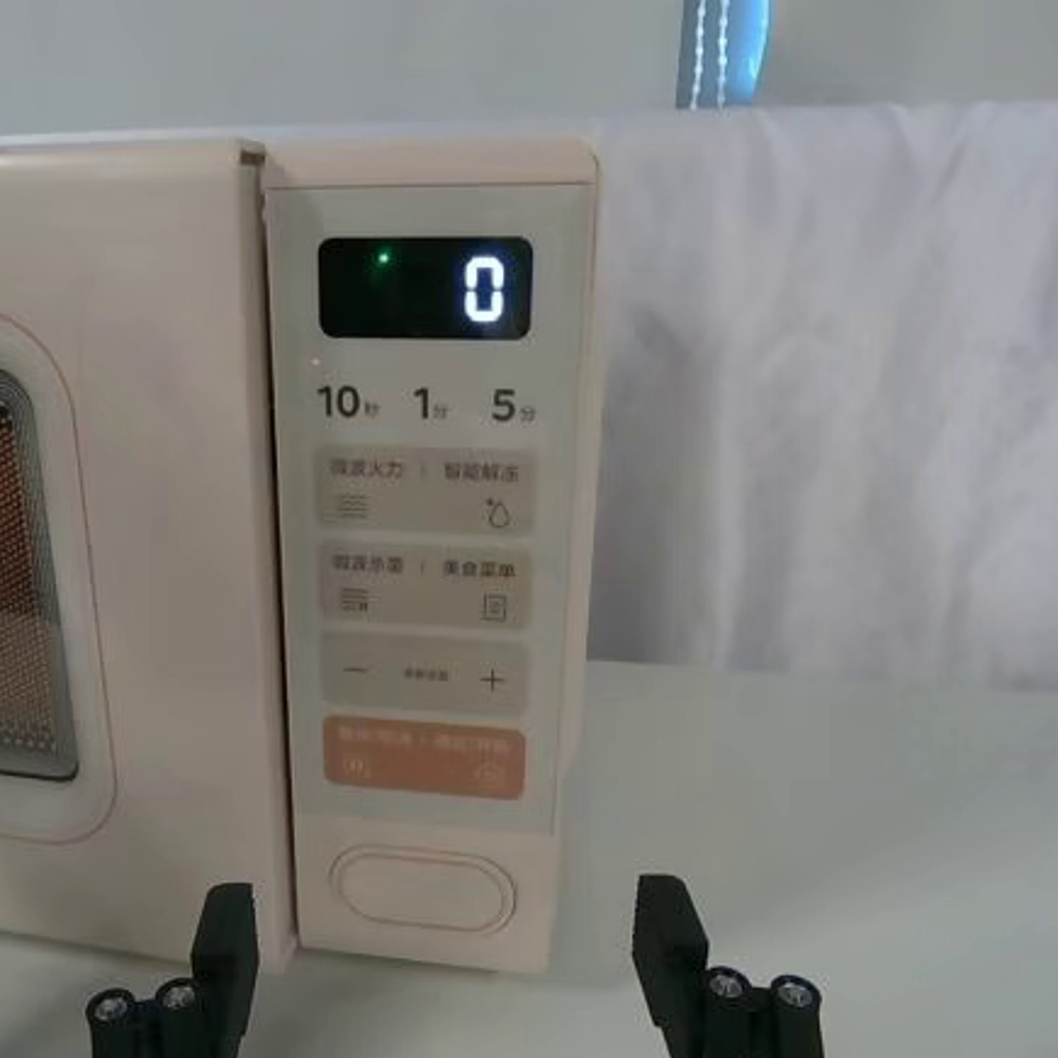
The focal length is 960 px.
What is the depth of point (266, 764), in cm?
28.8
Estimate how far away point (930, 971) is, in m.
0.320
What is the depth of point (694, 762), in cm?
44.6
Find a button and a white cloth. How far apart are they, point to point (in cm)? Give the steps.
Button: at (392, 886), depth ~ 29.5 cm
White cloth: at (891, 460), depth ~ 57.1 cm
Offset across the image ~ 34.1 cm
Depth offset = 57.1 - 29.5 = 27.6 cm
Straight-line distance = sqrt(offset across the image**2 + depth offset**2) = sqrt(34.1**2 + 27.6**2) = 43.9 cm
